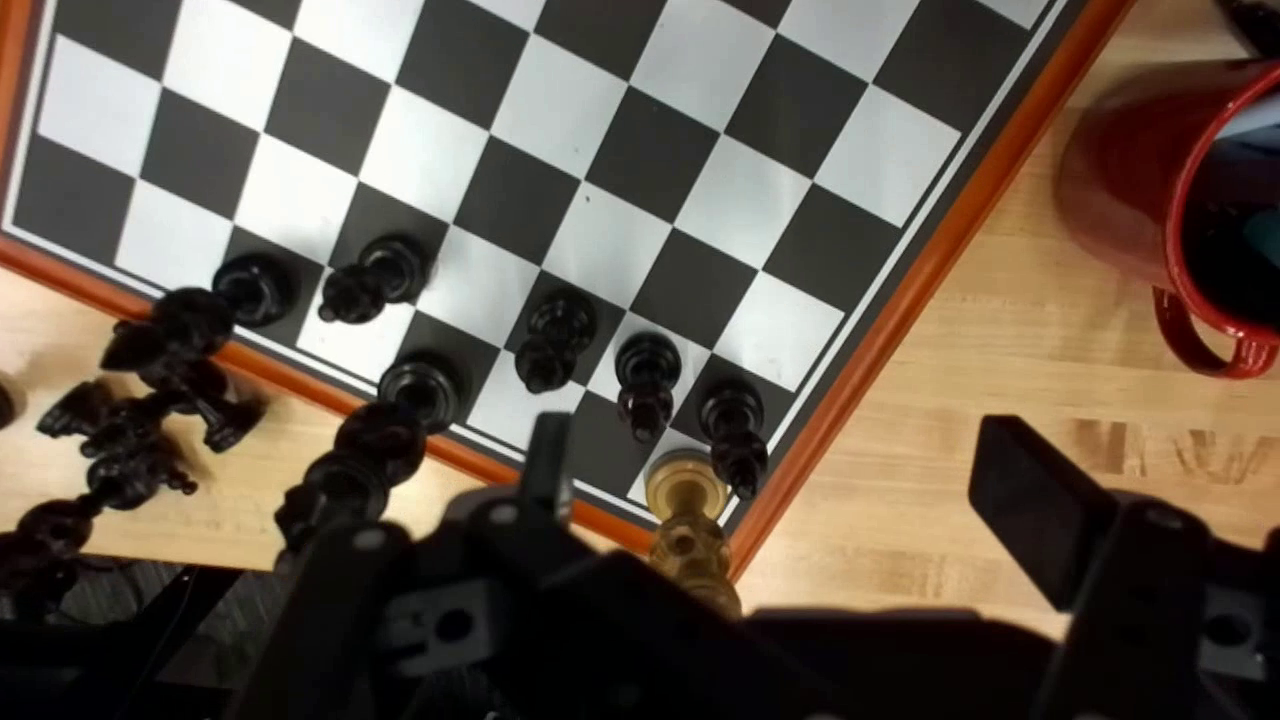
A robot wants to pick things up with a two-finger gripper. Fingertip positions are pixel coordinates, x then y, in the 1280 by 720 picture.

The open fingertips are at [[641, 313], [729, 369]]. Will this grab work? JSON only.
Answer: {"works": false, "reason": "misses"}

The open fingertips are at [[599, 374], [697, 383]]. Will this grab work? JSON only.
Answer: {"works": true}

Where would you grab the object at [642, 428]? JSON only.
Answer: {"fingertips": [[603, 364], [687, 420]]}

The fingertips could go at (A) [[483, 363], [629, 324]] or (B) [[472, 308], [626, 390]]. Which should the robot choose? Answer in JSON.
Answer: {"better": "A", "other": "blocked"}

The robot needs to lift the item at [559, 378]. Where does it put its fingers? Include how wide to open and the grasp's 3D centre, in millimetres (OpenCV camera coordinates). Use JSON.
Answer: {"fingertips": [[502, 320], [605, 367]], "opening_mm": 43, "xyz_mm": [-33, -6, 279]}

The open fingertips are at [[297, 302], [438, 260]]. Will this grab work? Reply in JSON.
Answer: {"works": true}

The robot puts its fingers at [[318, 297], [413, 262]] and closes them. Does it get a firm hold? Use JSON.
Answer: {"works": true}

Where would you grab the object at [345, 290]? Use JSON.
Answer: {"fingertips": [[302, 317], [439, 260]]}

